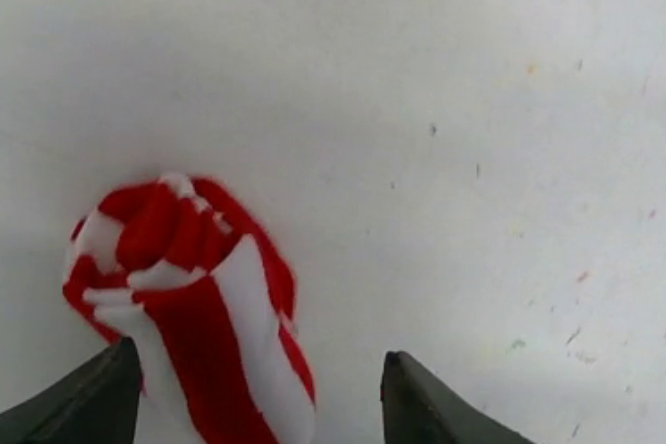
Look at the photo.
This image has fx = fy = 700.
The red-and-white striped sock at x=193, y=293 is positioned to the gripper's left.
